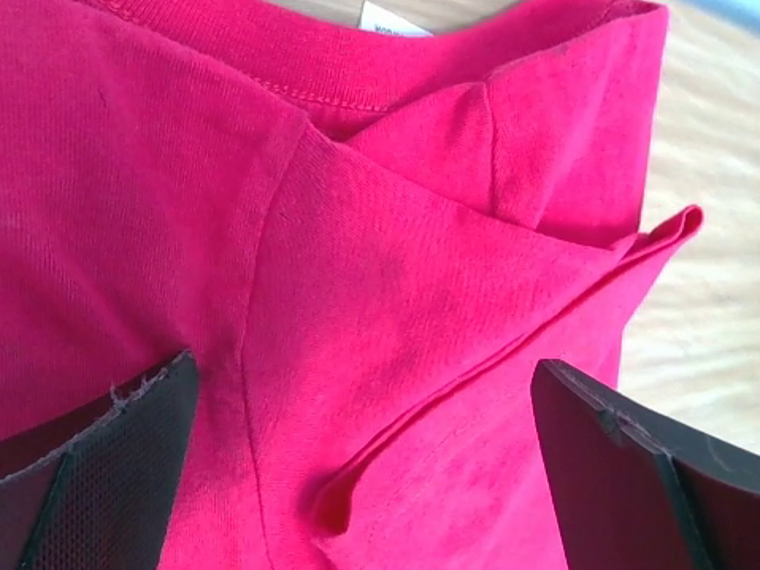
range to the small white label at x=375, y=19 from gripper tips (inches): 3.5
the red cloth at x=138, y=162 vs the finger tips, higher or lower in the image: higher
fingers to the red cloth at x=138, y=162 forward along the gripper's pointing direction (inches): 0.8
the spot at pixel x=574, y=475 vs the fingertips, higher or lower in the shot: lower
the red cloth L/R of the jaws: left
